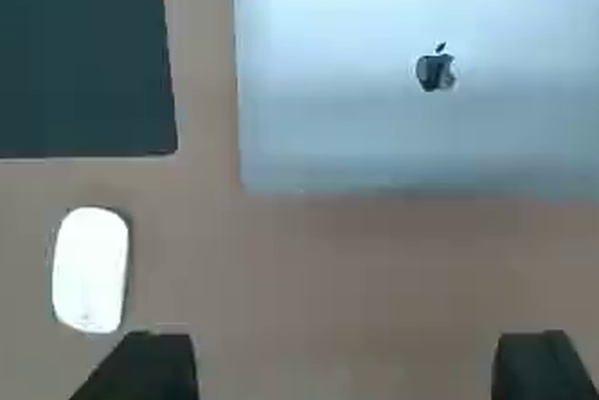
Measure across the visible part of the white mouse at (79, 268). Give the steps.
True span ≈ 5.8 cm
Edges: (53, 266), (125, 273)
Apparent span = √((125 - 53)² + (273 - 266)²) = 72 px
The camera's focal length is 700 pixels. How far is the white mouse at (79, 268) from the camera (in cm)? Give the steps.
Distance = focal length · true span / apparent span = 700 · 5.8 / 72 = 56.4 cm
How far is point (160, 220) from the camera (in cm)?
58.1
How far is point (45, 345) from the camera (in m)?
0.610
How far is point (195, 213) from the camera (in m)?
0.578
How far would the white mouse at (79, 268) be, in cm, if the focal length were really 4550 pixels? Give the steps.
Distance = focal length · true span / apparent span = 4550 · 5.8 / 72 = 366.5 cm
